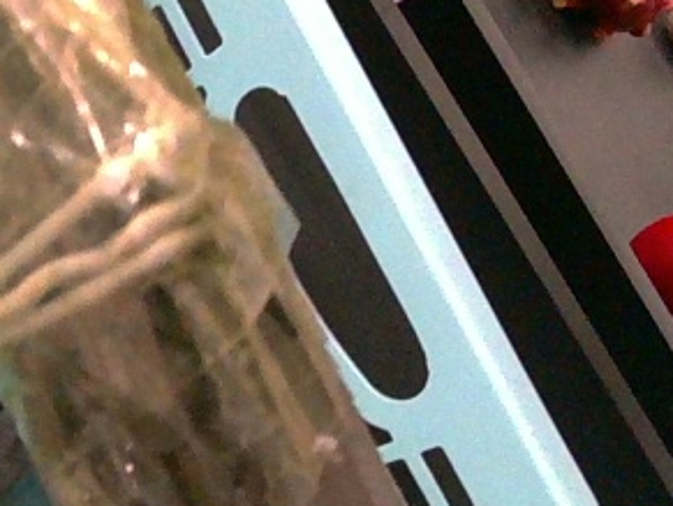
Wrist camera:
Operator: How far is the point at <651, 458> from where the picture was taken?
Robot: 57.4 centimetres
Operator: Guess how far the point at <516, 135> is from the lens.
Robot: 66.6 centimetres
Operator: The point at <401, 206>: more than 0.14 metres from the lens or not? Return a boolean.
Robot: True
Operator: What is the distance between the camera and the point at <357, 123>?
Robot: 28.6 centimetres
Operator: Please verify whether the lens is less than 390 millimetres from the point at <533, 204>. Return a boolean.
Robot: False
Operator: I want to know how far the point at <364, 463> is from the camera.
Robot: 6.4 centimetres
